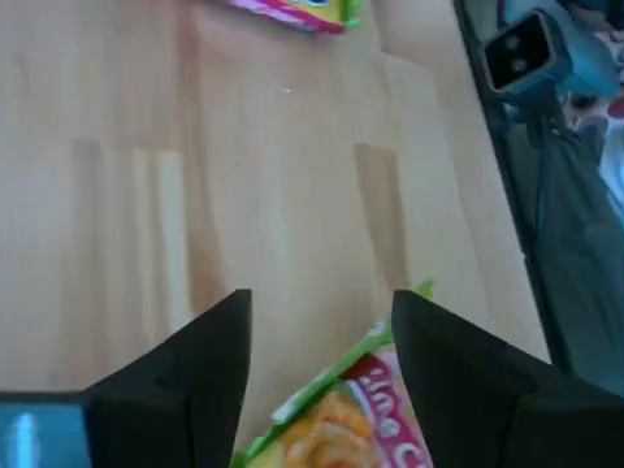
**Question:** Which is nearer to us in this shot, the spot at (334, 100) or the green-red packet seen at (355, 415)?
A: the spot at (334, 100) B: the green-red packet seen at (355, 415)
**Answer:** B: the green-red packet seen at (355, 415)

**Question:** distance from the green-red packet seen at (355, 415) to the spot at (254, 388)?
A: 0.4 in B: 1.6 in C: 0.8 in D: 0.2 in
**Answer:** B: 1.6 in

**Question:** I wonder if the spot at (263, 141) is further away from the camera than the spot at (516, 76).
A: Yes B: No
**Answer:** B: No

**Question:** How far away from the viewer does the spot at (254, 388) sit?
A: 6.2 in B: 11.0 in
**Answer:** A: 6.2 in

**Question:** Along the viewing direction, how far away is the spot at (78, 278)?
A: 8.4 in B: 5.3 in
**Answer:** B: 5.3 in

